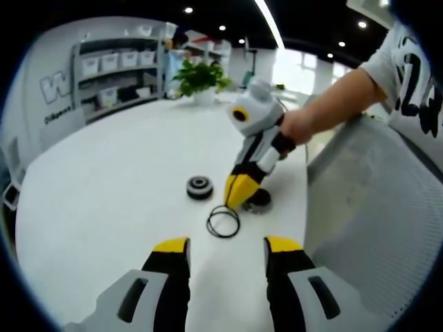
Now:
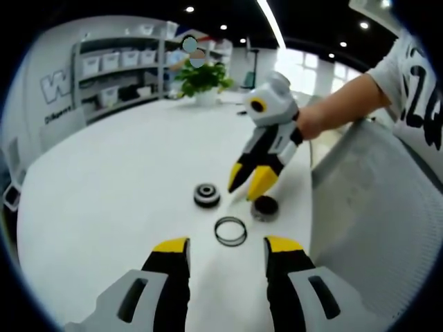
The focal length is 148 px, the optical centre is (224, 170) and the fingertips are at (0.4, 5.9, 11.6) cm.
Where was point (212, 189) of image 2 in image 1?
[204, 181]
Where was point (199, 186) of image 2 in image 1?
[192, 178]
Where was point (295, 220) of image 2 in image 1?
[289, 213]
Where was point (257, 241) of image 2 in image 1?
[251, 232]
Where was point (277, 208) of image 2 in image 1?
[270, 200]
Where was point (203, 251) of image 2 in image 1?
[201, 248]
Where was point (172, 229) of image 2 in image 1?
[168, 226]
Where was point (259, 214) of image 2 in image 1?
[251, 206]
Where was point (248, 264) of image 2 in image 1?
[242, 256]
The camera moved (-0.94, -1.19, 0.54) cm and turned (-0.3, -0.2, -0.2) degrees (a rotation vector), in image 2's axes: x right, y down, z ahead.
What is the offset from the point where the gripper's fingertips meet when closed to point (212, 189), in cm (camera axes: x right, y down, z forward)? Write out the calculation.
Same point in image 1: (204, 181)
Lens distortion: small
Corrected for the turn = (204, 181) rotated by (0.3, 0.2, 0.2) degrees = (204, 180)
Parallax in y = 180 - 189 = -9 px, too small to triangulate
Depth ≈ 22.9 cm
Right of the camera ≈ -2.0 cm
Down from the camera ≈ 3.1 cm
From the fingertips = (right, down, depth) - fingertips = (-2.0, 3.1, 22.9) - (0.4, 5.9, 11.6) = (-2.4, -2.8, 11.3) cm
If I closed now, would that point be between the fingertips? no
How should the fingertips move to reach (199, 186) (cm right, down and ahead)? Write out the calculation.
Same point in image 1: (192, 178)
Lens distortion: small
Corrected for the turn = (192, 178) rotated by (0.3, 0.2, 0.2) degrees = (193, 177)
Parallax in y = 177 - 186 = -9 px, too small to triangulate
Depth ≈ 23.4 cm
Right of the camera = (x - centre x) × depth / focal length = (199 - 224) × 23.4 / 148 = -4.0 cm
Down from the camera = (y - centre y) × depth / focal length = (186 - 170) × 23.4 / 148 = 2.5 cm
From the fingertips = (right, down, depth) - fingertips = (-4.0, 2.5, 23.4) - (0.4, 5.9, 11.6) = (-4.4, -3.4, 11.8) cm
If I closed now, would that point be between the fingertips? no
